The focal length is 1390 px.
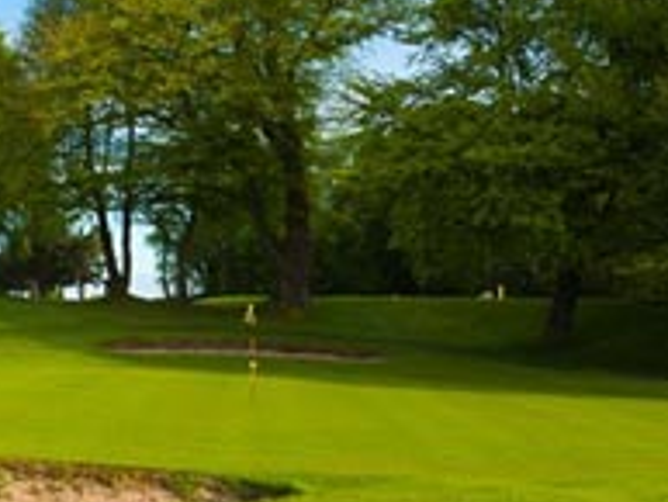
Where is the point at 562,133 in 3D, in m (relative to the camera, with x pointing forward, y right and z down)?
(34.76, 5.56, -2.90)

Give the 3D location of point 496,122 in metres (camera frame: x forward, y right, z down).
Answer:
(35.52, 4.05, -3.23)

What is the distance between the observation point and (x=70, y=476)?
43.5 feet

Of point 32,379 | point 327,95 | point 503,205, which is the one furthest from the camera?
point 327,95

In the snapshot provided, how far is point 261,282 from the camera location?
78.9 meters

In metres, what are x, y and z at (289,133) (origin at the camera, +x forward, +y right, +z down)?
(47.22, -1.59, -4.00)

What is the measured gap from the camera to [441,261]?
40.2 metres

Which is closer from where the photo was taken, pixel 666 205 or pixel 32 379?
pixel 32 379

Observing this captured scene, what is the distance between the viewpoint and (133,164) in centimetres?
4803

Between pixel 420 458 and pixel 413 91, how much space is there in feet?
84.1

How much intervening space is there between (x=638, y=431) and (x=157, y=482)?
756cm

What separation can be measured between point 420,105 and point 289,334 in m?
7.30

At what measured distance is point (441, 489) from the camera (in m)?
10.7

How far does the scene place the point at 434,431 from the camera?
17.5m

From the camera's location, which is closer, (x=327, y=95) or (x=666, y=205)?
(x=666, y=205)

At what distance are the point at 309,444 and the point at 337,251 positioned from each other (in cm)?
5686

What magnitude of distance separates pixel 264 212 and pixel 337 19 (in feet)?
26.4

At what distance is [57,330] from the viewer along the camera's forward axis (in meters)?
37.0

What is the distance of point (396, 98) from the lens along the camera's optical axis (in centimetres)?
3975

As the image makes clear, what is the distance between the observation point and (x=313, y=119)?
46.8m

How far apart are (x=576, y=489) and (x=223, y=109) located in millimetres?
35378

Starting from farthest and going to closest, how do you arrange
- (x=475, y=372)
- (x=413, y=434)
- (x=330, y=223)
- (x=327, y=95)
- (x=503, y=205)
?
1. (x=330, y=223)
2. (x=327, y=95)
3. (x=503, y=205)
4. (x=475, y=372)
5. (x=413, y=434)

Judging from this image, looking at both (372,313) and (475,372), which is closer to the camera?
(475,372)
